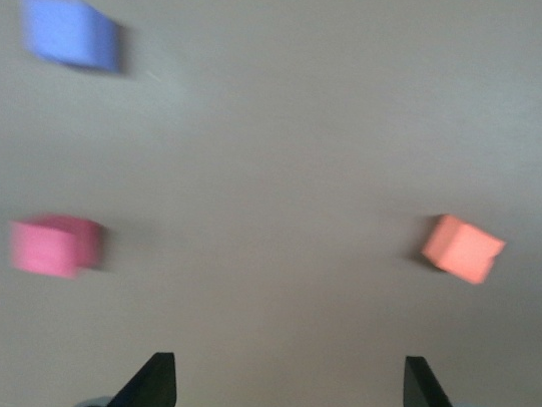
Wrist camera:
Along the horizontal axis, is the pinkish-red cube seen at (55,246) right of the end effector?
no
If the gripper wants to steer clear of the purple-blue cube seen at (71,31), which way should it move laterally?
right
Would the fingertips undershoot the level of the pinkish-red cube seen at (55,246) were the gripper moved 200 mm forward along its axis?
yes
